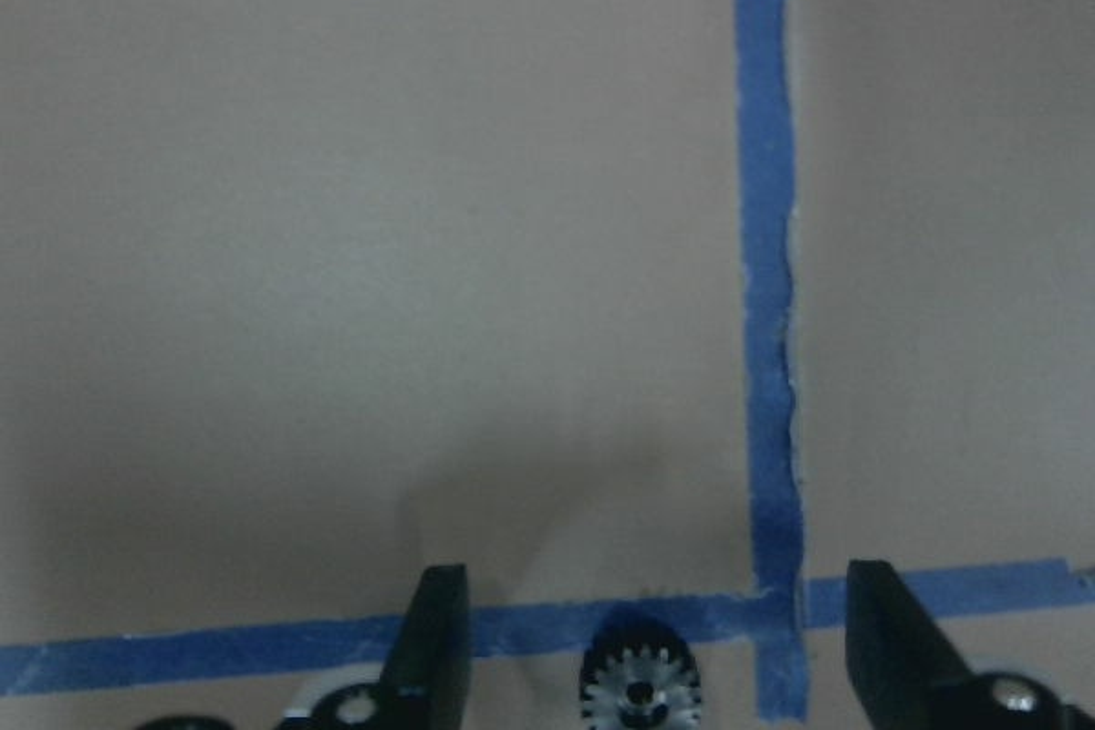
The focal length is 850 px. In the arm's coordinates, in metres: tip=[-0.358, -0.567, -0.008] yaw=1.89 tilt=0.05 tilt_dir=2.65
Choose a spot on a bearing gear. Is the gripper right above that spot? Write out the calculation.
Bearing gear: pixel (637, 692)
Spot straight below the gripper: (654, 598)
Gap right in the image: about -0.004 m
Gap up in the image: about -0.015 m
Image right, in the arm's axes = (cos(yaw), sin(yaw)) = (cos(1.89), sin(1.89)) = (-0.314, 0.949)
Image up, in the arm's axes = (-sin(yaw), cos(yaw)) = (-0.949, -0.314)
Move = gap right * image right + gap up * image up = -0.004 * (-0.314, 0.949) + (-0.015) * (-0.949, -0.314) = (0.015, 0.001) m
Target = tip + move = (-0.358, -0.567) + (0.015, 0.001) = (-0.343, -0.566) m
Distance to move = sqrt(0.015^2 + 0.001^2) = 0.015 m
Lined up (within 0.02 m)? 0.015 < 0.02, so yes
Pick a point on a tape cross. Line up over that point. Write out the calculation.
Tape cross: pixel (778, 599)
Spot straight below the gripper: (654, 598)
Gap right in the image: about 0.023 m
Gap up in the image: about 0.001 m
Image right, in the arm's axes = (cos(yaw), sin(yaw)) = (cos(1.89), sin(1.89)) = (-0.314, 0.949)
Image up, in the arm's axes = (-sin(yaw), cos(yaw)) = (-0.949, -0.314)
Move = gap right * image right + gap up * image up = 0.023 * (-0.314, 0.949) + 0.001 * (-0.949, -0.314) = (-0.008, 0.022) m
Target = tip + move = (-0.358, -0.567) + (-0.008, 0.022) = (-0.366, -0.545) m
Distance to move = sqrt((-0.008)^2 + 0.022^2) = 0.023 m
Lined up already (within 0.02 m)? 0.023 >= 0.02, so no
